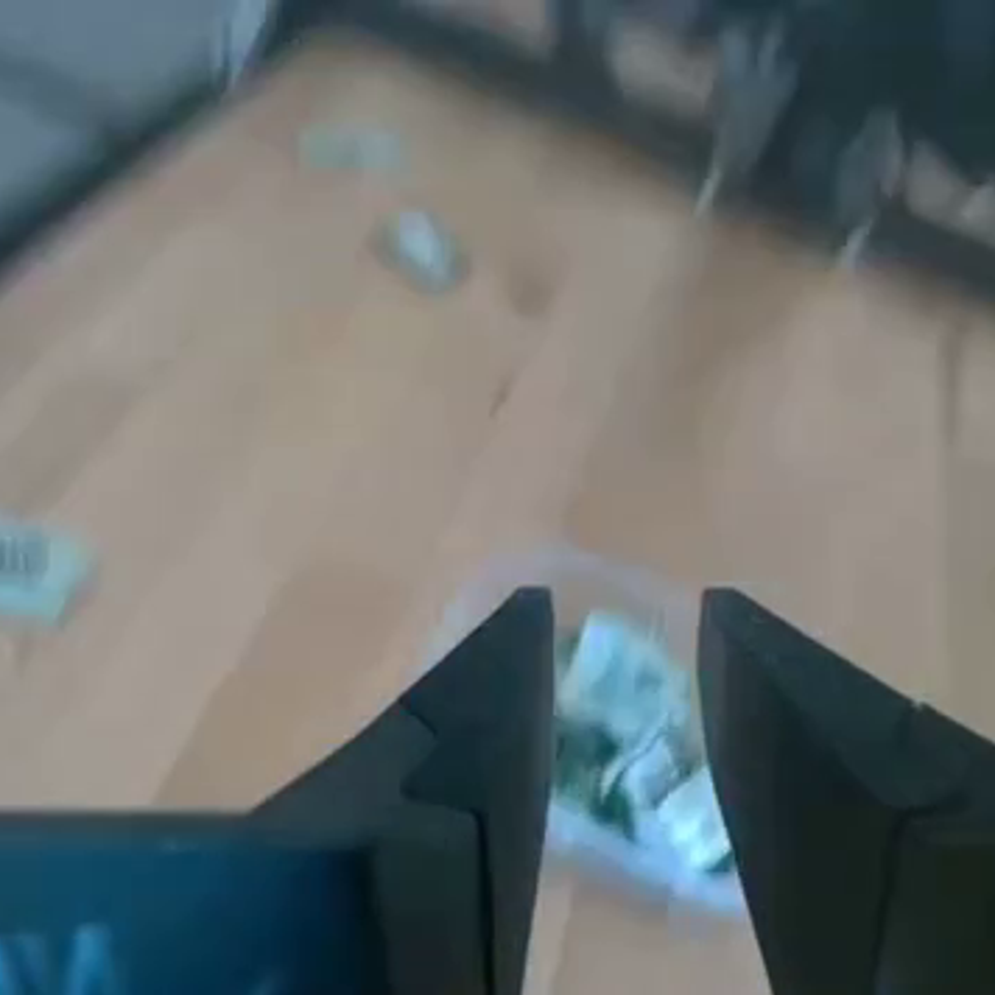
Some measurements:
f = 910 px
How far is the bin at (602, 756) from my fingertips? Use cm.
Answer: approximately 21.6 cm
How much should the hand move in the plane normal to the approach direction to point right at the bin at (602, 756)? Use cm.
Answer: 1.3 cm right, 13.7 cm down
